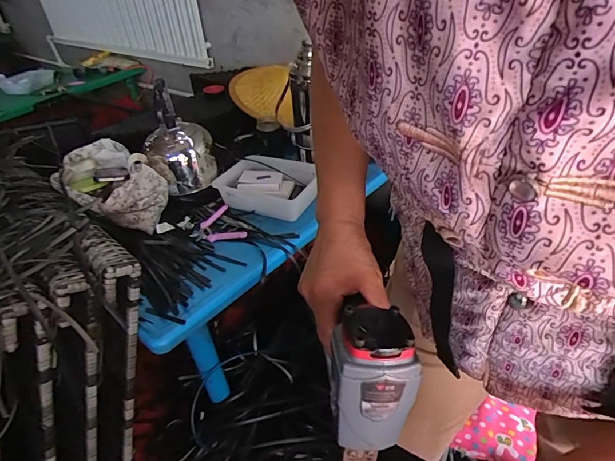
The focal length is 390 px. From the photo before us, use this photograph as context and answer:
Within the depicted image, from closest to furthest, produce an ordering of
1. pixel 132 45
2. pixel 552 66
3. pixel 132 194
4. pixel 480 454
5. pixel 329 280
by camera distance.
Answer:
pixel 552 66 → pixel 329 280 → pixel 480 454 → pixel 132 194 → pixel 132 45

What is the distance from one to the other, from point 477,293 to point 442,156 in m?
0.150

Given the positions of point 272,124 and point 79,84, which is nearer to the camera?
point 272,124

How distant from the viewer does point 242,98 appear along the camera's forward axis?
1443 millimetres

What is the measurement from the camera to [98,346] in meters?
0.733

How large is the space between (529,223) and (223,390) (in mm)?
1116

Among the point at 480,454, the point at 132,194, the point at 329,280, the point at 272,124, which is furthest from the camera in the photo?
the point at 272,124

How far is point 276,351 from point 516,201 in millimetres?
1125

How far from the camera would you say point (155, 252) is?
3.078 feet

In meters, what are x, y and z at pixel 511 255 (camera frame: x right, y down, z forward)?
(0.085, 0.011, 0.162)

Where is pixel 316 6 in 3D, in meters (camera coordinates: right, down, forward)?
(0.005, -0.124, 0.213)

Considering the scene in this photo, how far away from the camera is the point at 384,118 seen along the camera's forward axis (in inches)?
7.31

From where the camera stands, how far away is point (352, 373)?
0.273m

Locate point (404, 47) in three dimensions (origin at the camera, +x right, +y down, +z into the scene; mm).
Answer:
(41, -77, 163)

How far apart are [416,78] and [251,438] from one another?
3.452 ft

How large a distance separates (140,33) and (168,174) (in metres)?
1.641

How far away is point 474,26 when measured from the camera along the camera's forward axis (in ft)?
0.446

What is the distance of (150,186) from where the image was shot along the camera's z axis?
3.330 feet

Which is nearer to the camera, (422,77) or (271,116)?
(422,77)

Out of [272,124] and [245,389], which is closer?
[245,389]

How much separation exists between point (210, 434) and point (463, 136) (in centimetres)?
109.3

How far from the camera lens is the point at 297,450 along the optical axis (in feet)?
3.241

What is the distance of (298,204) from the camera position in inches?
40.52
